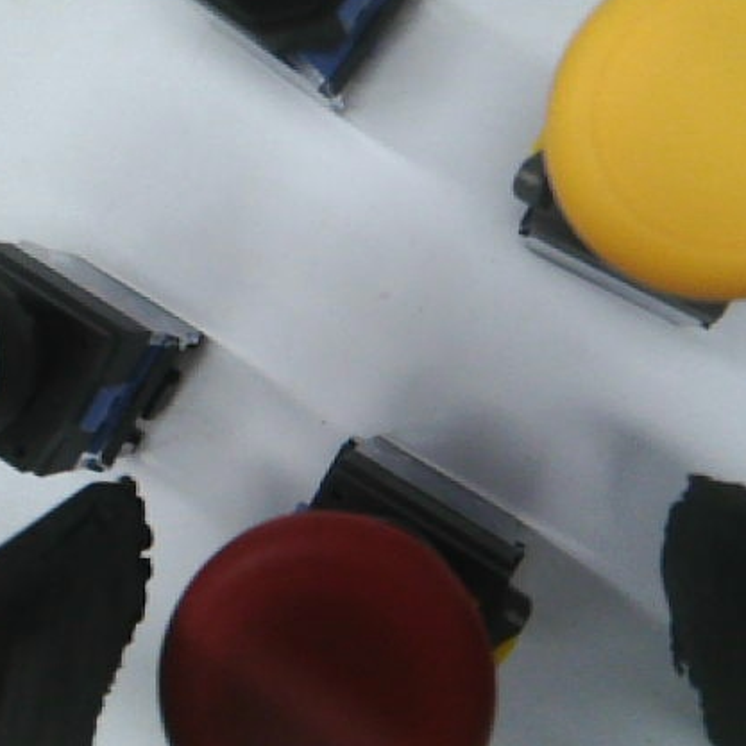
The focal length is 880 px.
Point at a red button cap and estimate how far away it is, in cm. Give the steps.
Location: (330, 668)
Endpoints: (163, 659), (492, 659)
Span in pixels = 492 - 163 = 329 px
Physical span: about 4.1 cm
Distance from the camera = focal length * physical span / span in pixels = 880 * 4.1 / 329 = 11.0 cm
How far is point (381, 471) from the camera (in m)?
0.153
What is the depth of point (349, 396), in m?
0.181
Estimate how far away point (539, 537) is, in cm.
17.8
